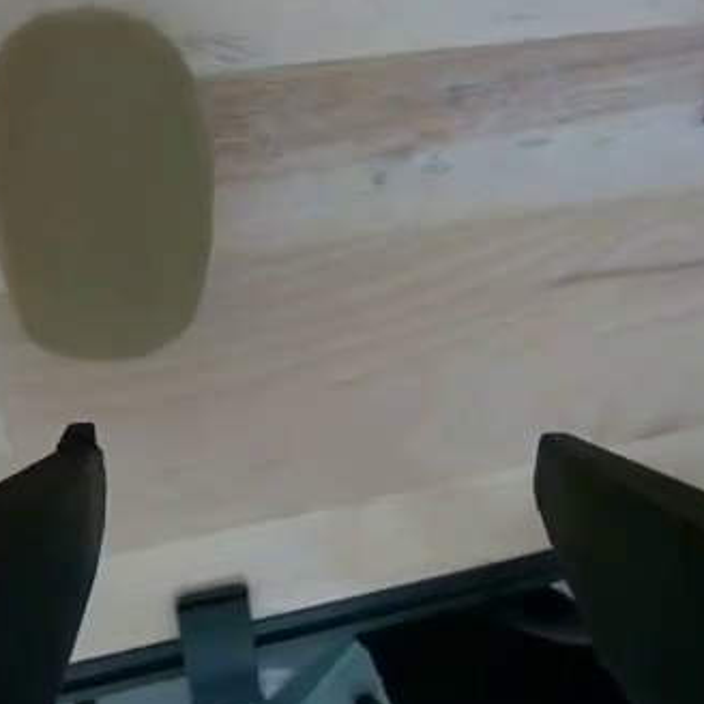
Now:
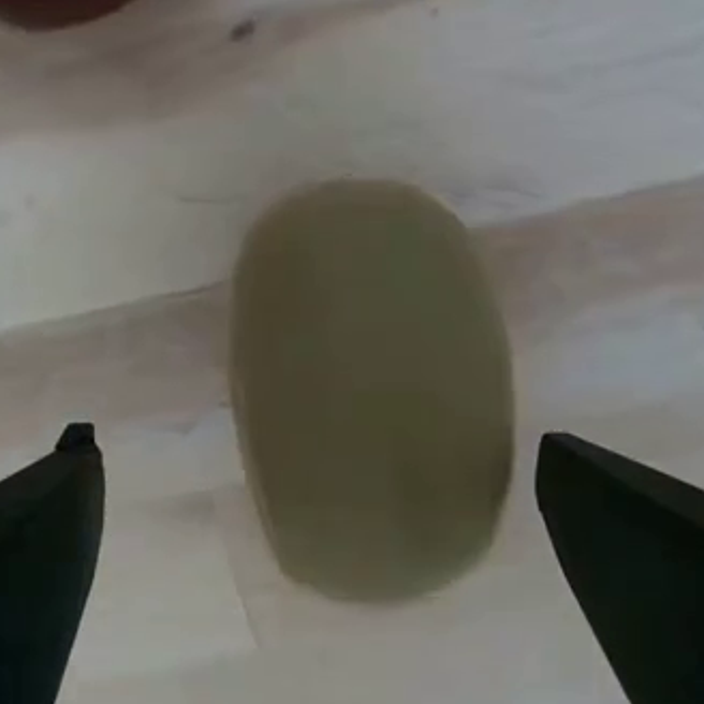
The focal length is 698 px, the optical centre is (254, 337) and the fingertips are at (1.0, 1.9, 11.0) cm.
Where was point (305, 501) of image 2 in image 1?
[53, 276]
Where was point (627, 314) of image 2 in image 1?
[312, 165]
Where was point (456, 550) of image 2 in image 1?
[172, 320]
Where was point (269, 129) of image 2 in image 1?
out of view
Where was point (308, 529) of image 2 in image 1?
[54, 302]
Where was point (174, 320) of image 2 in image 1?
out of view
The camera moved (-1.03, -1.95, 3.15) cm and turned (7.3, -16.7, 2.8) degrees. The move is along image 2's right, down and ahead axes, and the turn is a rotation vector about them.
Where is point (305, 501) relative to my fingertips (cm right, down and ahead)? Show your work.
In image 1: (53, 276)
Lens distortion: small
With the camera's turn undone = (53, 276) rotated by (-7.3, 16.7, -2.8) degrees = (262, 371)
Parallax in y = 371 - 501 = -130 px
Pixels from centre = 371 - 337 = 34 px
Depth = (focal length * move down - pixels from centre * move ahead) / parallax = (698 * (-1.95) - 34 * 3.15) / (-130) = (-1361.1 - 107.1) / (-130) = -1468.2 / (-130) = 11.3 cm
Right of the camera = (x - centre x) * depth / focal length = (305 - 254) * 11.3 / 698 = 0.8 cm
Down from the camera = (y - centre y) * depth / focal length = (501 - 337) * 11.3 / 698 = 2.7 cm
Offset = (right, down, depth) - fingertips = (0.8, 2.7, 11.3) - (1.0, 1.9, 11.0) = (-0.2, 0.8, 0.3) cm
Between the fingers? yes
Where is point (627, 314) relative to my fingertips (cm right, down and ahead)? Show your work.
In image 1: (312, 165)
Lens distortion: small
With the camera's turn undone = (312, 165) rotated by (-7.3, 16.7, -2.8) degrees = (517, 241)
Parallax in x = 517 - 627 = -110 px
Pixels from centre = 517 - 254 = 263 px
Depth = (focal length * move right - pixels from centre * move ahead) / parallax = (698 * (-1.03) - 263 * 3.15) / (-110) = (-718.94 - 828.45) / (-110) = -1547.39 / (-110) = 14.1 cm
Right of the camera = (x - centre x) * depth / focal length = (627 - 254) * 14.1 / 698 = 7.5 cm
Down from the camera = (y - centre y) * depth / focal length = (314 - 337) * 14.1 / 698 = -0.5 cm
Offset = (right, down, depth) - fingertips = (7.5, -0.5, 14.1) - (1.0, 1.9, 11.0) = (6.5, -2.4, 3.1) cm
Between the fingers? no
